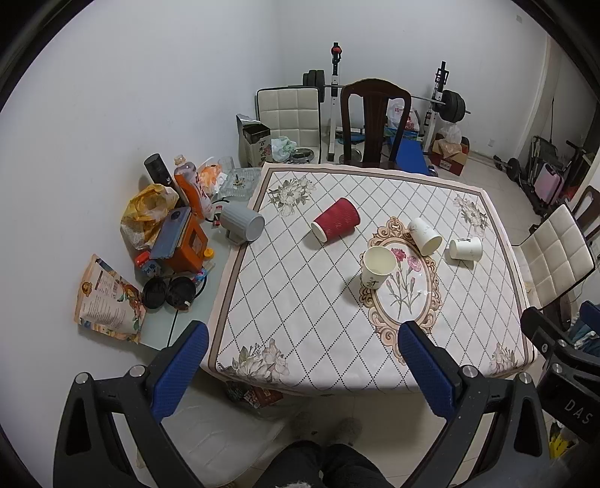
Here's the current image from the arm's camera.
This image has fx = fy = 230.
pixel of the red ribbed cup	(x=336, y=222)
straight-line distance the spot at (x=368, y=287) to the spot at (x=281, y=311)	21.3 centimeters
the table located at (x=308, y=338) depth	47.8 centimeters
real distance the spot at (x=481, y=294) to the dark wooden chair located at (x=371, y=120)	111.9 centimeters
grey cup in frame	true
